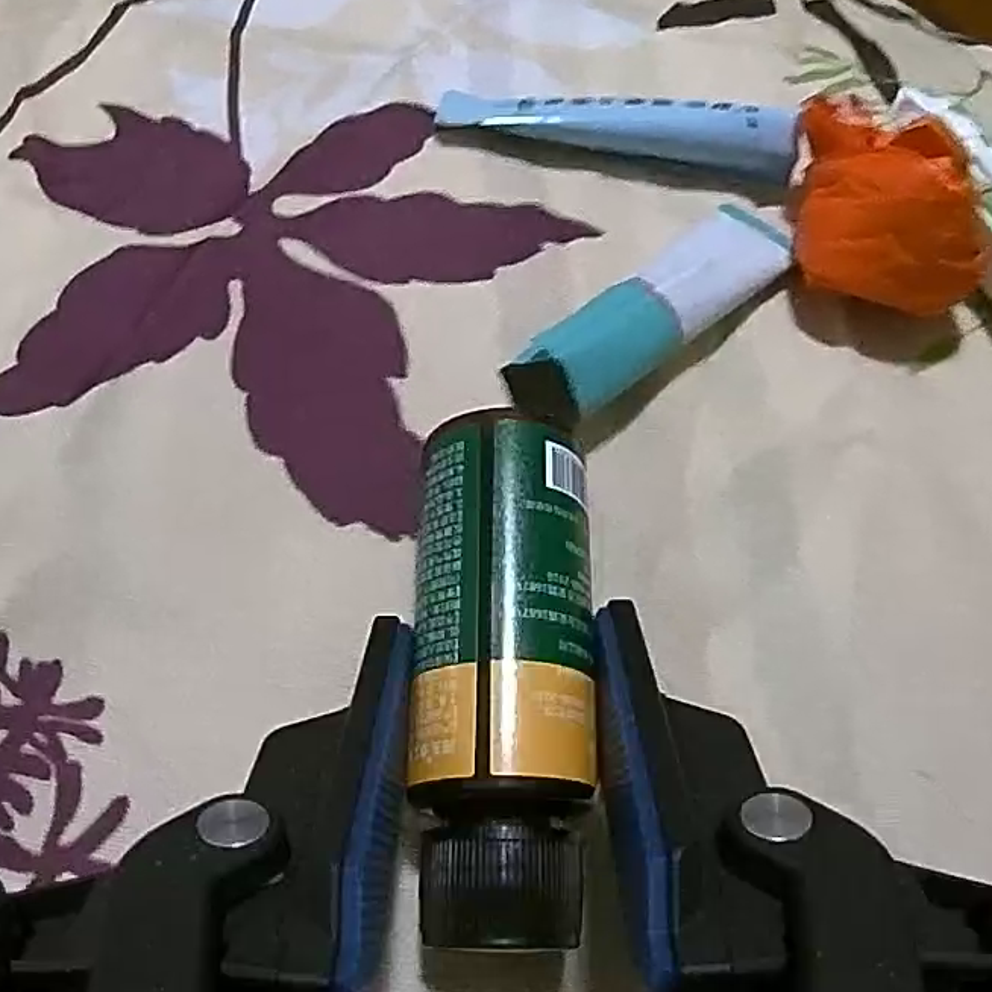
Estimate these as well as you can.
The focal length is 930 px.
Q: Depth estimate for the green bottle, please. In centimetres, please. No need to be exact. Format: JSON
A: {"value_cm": 11}
